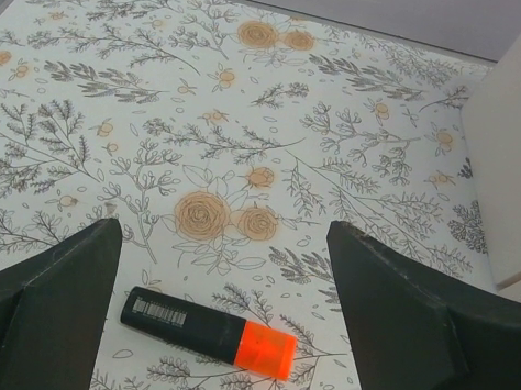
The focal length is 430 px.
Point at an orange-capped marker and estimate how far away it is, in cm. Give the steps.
Location: (262, 349)
Endpoints: (125, 304), (292, 359)
Apparent size = sqrt((292 - 125)^2 + (359 - 304)^2) = 176 px
Physical size ≈ 10.4 cm
Depth = focal length * physical size / apparent size = 430 * 10.4 / 176 = 25.4 cm
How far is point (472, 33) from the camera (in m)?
0.435
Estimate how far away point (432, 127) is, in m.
0.371
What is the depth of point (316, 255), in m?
0.300
